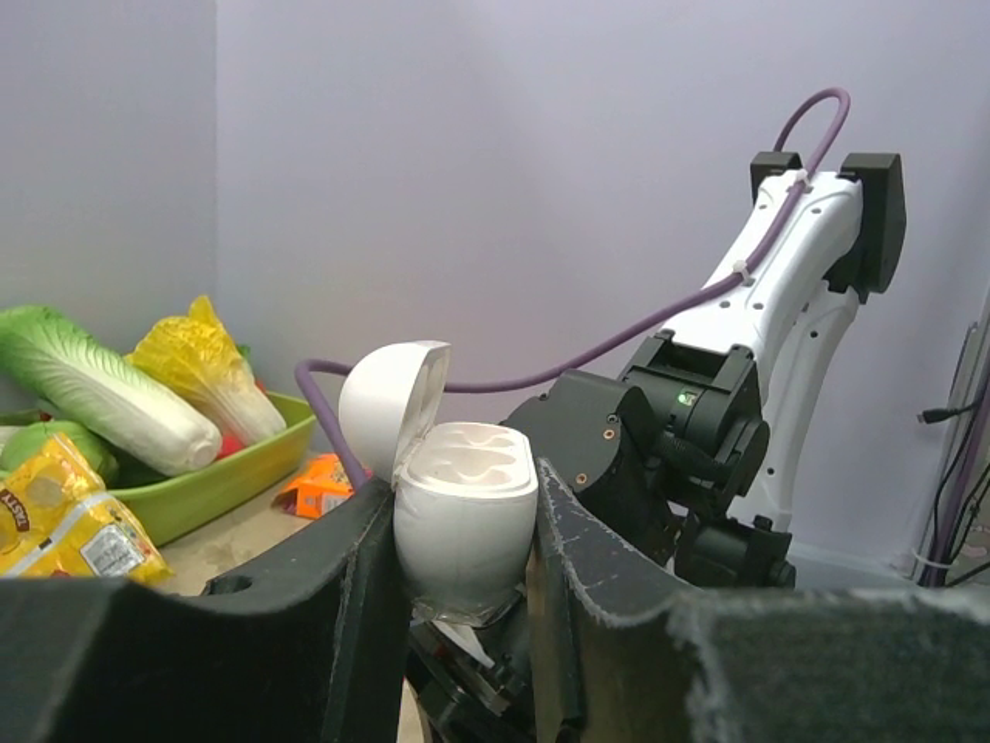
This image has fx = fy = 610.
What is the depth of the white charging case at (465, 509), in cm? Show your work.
Actual size ≈ 4.7 cm
Edge pixels: (397, 344), (504, 601)
Size in the image = √((504 − 397)² + (601 − 344)²) = 278 px
Distance from the camera = focal length × actual size / size in the image = 610 × 4.7 / 278 = 10.3 cm
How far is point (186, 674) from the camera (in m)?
0.05
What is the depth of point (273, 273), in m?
0.90
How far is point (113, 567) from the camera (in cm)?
49.0
